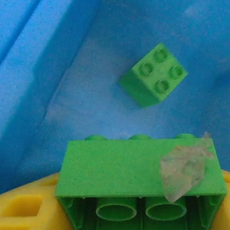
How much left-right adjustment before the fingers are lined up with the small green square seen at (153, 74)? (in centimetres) right by 1.1 centimetres
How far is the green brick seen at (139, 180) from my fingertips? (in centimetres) ~2.6 centimetres
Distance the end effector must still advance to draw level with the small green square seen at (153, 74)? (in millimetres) ~90 millimetres
